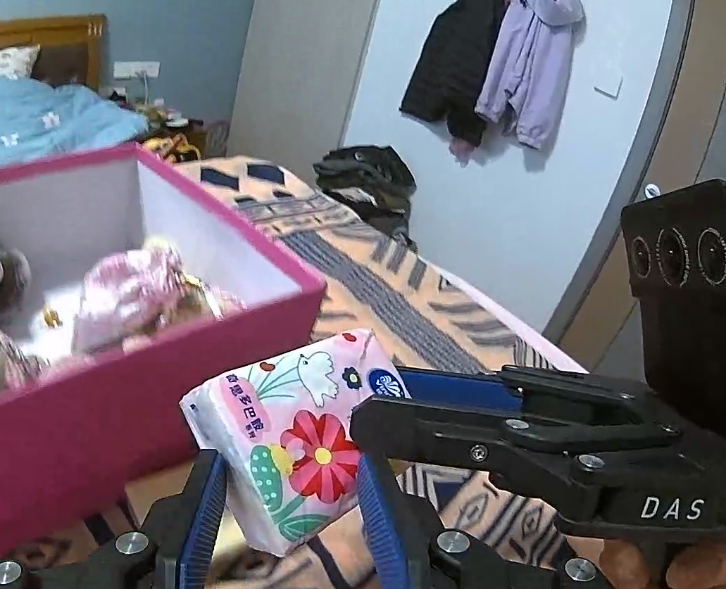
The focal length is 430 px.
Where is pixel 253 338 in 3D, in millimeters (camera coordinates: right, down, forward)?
(-51, 20, 197)

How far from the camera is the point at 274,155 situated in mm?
2221

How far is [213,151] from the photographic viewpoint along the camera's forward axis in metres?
2.403

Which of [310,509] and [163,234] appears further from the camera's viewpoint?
[163,234]

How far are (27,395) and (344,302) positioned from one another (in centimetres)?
31.5

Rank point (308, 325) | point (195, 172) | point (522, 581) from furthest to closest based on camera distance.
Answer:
point (195, 172)
point (308, 325)
point (522, 581)

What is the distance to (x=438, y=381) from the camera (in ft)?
0.539

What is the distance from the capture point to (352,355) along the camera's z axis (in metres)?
0.146

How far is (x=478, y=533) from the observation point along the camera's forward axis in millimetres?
242

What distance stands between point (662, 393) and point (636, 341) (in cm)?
139.3

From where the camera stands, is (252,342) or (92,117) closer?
(252,342)

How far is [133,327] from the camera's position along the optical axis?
0.816 ft

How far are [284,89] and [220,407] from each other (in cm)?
226.2

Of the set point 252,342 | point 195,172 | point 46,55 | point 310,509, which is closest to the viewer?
point 310,509

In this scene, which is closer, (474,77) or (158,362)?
(158,362)

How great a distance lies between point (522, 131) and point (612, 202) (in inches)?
14.59

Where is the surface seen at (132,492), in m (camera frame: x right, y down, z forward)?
(-0.110, 0.094, 0.171)

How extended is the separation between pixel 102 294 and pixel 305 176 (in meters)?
1.963

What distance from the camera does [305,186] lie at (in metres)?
0.636

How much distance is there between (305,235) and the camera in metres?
0.503

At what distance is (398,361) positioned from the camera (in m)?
0.364

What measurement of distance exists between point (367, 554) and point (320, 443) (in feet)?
0.453

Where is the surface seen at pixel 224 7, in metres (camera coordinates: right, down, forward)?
(-0.674, -1.626, 1.932)
